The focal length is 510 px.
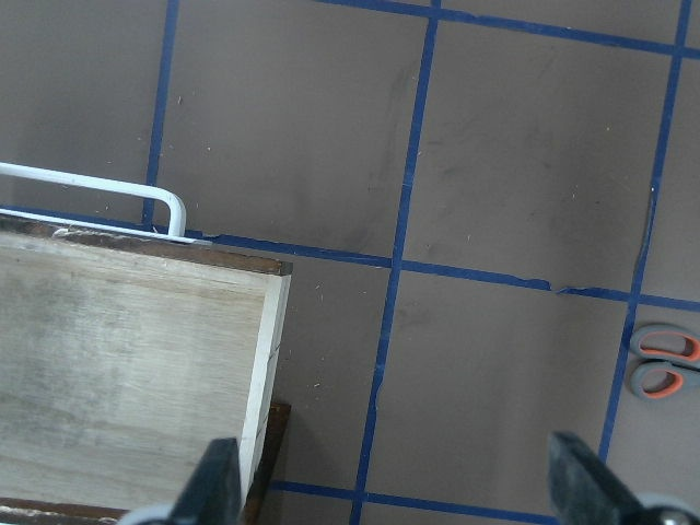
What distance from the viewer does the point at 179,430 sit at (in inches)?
14.80

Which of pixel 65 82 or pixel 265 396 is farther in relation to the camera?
pixel 65 82

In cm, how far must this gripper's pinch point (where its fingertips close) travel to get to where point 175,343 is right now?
25.8

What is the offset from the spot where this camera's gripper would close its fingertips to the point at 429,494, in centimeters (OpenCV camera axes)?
(6.7, 17.7, 35.6)

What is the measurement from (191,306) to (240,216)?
0.140m

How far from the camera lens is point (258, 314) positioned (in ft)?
1.230

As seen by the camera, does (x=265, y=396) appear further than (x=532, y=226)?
No

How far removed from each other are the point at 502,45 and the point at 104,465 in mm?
493

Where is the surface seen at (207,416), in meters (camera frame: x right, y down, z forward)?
(-0.107, 0.113, 0.376)

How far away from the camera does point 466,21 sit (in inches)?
18.74

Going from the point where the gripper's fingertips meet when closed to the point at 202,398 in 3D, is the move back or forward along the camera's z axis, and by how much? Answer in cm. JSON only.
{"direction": "forward", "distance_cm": 21.6}

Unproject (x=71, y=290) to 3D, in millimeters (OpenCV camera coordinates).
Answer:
(-206, 19, 374)

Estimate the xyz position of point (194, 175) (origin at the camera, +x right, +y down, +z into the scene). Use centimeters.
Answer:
(-15.1, -8.5, 48.7)

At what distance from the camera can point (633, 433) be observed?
51.3 cm

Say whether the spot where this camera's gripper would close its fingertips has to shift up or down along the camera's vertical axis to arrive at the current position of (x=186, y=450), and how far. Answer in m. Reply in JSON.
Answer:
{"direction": "down", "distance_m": 0.080}

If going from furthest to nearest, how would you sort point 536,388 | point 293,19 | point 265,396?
point 536,388, point 293,19, point 265,396

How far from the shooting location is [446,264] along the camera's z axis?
49.6cm

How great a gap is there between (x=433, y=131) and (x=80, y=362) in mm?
360

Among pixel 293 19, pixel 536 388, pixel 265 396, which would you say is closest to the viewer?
pixel 265 396

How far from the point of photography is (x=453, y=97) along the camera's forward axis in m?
0.482

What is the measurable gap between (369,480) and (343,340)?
0.481 ft

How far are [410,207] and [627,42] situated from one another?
0.257 m

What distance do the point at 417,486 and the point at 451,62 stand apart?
0.418 metres

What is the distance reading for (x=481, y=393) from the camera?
508mm

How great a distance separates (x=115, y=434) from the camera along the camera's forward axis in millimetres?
375

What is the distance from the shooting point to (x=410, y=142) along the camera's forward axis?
48.6 cm
